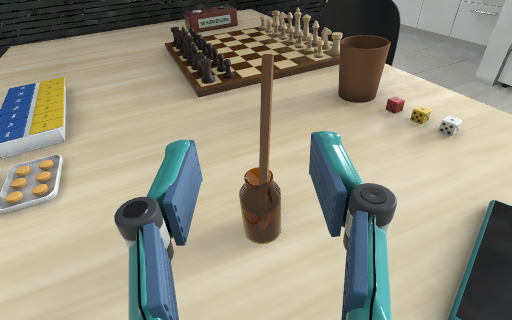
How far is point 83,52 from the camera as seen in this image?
0.794 metres

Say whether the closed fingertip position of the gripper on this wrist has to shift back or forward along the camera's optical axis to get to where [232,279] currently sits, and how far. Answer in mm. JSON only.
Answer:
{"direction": "forward", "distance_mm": 105}

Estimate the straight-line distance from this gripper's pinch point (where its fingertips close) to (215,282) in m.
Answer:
0.144

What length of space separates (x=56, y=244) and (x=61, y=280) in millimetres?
46

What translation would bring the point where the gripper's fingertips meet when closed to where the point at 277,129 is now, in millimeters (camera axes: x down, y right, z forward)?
(-49, 31, 284)

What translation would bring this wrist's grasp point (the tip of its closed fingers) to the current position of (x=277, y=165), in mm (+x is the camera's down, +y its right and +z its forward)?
(1, 27, 219)

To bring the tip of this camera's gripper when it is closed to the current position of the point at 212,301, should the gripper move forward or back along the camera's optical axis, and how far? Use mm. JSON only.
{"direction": "forward", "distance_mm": 91}

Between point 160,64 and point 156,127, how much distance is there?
0.294m

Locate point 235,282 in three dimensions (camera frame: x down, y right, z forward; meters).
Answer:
(0.100, -0.017, 0.239)

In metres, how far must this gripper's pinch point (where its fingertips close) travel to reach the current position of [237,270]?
0.142

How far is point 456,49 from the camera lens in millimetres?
2665

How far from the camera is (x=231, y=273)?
0.245m

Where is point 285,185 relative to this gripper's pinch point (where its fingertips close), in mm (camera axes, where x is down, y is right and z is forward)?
(23, 33, 190)

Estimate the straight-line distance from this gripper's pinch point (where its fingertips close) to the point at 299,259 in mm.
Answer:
146

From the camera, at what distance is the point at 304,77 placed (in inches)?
22.18

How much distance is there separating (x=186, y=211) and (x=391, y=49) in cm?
85.6

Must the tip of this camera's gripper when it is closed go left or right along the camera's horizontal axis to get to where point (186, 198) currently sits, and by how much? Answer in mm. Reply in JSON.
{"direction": "left", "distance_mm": 28}

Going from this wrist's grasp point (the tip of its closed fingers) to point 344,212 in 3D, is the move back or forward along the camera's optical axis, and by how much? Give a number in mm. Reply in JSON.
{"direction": "back", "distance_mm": 20}

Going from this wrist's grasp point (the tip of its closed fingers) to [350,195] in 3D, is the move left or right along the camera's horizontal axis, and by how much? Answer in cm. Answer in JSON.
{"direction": "right", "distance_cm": 3.3}

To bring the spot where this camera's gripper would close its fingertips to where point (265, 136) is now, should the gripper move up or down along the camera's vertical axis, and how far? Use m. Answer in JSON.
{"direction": "up", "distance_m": 0.023}
